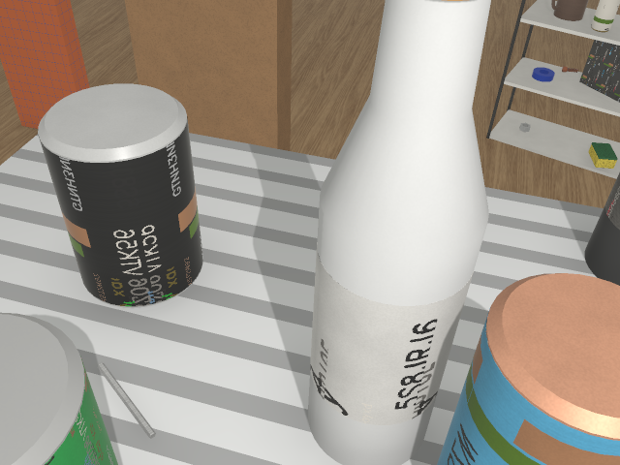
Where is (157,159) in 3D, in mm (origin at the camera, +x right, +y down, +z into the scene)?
(-75, -36, 295)

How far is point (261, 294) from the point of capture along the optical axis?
367 millimetres

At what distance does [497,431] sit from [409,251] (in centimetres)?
6.6

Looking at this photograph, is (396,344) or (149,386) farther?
(149,386)

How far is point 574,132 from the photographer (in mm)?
2085

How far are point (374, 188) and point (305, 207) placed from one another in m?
0.244

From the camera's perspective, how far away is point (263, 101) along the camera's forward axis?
5.601 ft

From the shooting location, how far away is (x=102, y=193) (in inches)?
11.62

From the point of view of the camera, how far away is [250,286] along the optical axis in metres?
0.371

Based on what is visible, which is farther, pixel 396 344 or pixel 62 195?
pixel 62 195

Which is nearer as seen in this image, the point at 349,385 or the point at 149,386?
the point at 349,385

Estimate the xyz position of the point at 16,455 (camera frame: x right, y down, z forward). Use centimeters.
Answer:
(-8.1, 6.2, 16.7)

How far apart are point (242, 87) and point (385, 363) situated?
1553 mm

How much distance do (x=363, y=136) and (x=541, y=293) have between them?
0.267ft

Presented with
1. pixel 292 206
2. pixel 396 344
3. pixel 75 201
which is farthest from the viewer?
pixel 292 206

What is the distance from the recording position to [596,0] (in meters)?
3.116

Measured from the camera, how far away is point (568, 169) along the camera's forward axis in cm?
193.0

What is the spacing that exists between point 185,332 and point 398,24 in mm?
231

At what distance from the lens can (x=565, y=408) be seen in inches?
6.79

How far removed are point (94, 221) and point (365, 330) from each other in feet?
0.534

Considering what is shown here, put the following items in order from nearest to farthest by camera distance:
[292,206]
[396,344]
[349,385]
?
[396,344], [349,385], [292,206]

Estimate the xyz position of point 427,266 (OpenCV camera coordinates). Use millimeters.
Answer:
(38, 11, 196)

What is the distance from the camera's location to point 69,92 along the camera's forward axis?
186.6cm
